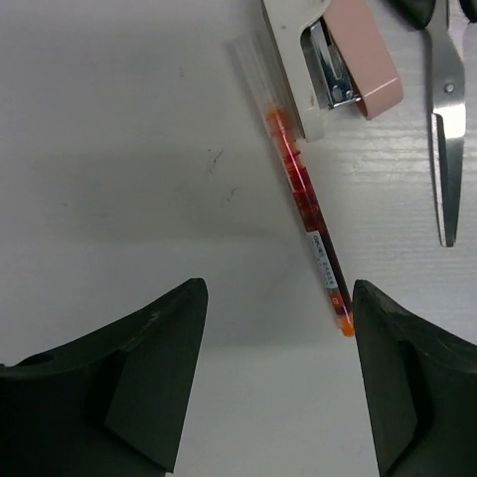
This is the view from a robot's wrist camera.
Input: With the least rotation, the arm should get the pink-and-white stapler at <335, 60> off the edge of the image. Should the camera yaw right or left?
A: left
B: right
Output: A
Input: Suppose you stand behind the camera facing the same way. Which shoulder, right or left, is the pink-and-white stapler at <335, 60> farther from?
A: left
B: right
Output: A
